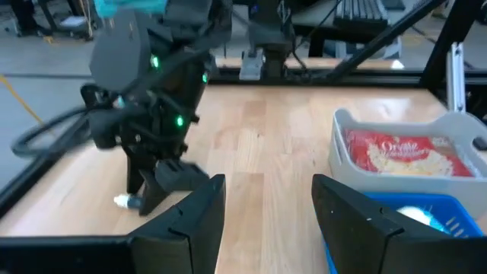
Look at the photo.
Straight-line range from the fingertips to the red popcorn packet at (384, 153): 30.2 centimeters.
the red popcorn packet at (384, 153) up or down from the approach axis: Down.
